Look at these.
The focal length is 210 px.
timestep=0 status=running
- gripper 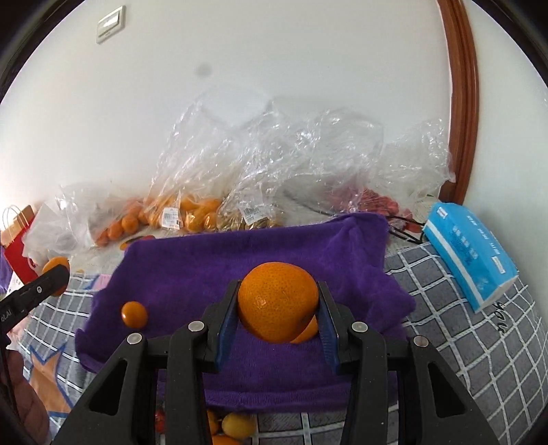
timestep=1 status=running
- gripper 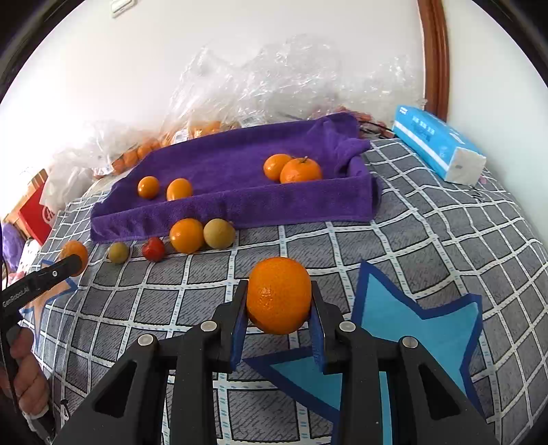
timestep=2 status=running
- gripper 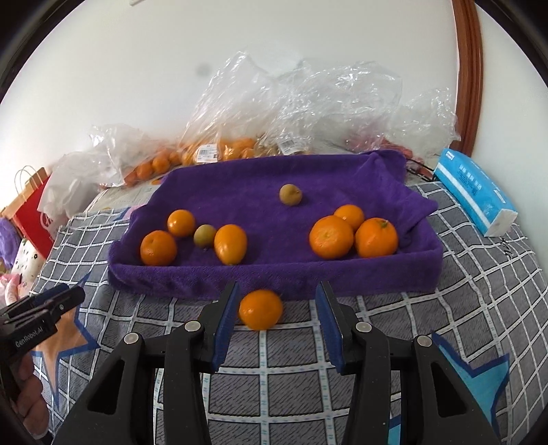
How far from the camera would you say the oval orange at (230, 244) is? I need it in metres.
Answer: I'd estimate 0.188m.
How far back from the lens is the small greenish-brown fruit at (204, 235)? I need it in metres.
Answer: It's 0.210m away.
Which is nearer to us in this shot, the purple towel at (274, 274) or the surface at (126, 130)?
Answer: Closer: the purple towel at (274, 274)
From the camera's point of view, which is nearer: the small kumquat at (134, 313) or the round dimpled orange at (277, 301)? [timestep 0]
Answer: Pretty sure it's the round dimpled orange.
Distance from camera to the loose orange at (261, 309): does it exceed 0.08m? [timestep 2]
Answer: yes
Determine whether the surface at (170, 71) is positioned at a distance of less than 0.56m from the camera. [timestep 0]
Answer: yes
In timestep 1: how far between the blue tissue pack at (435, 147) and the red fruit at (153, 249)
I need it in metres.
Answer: Looks like 0.350m.
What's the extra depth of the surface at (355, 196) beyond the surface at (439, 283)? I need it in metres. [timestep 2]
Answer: 0.104m, approximately.
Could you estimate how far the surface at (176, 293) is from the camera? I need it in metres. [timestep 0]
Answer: Somewhere near 0.237m.
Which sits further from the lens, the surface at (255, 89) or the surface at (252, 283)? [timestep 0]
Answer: The surface at (255, 89) is the farther one.
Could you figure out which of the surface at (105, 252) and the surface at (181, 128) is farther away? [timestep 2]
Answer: The surface at (181, 128) is deeper.
